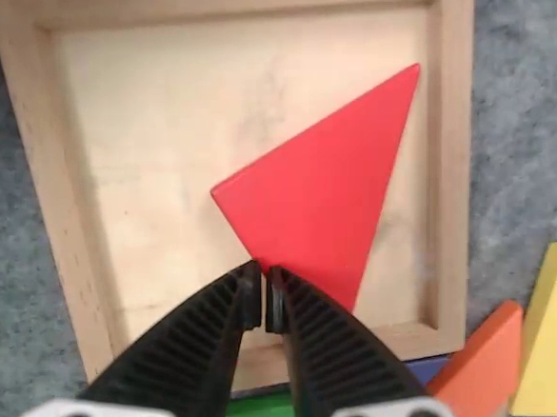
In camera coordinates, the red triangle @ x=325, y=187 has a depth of 5.5 in.
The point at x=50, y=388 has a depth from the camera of 5.8 in.
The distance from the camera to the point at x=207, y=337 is 3.7 in.
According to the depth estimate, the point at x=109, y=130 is 5.0 in from the camera.
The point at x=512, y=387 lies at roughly 6.7 in from the camera.
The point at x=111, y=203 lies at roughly 5.2 in from the camera.
